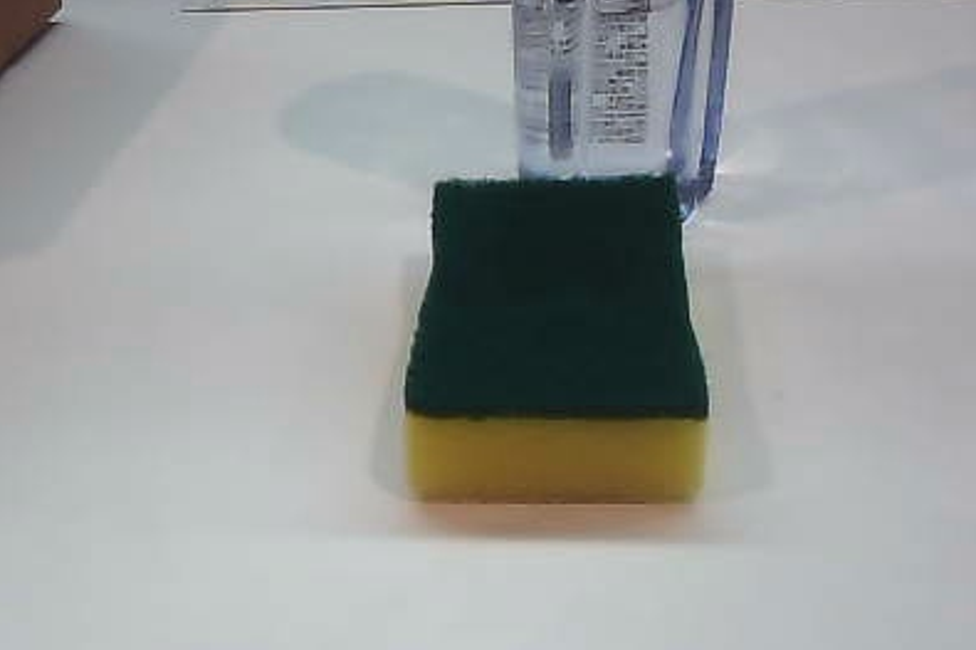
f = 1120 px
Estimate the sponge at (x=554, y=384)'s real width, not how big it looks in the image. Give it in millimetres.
67 mm

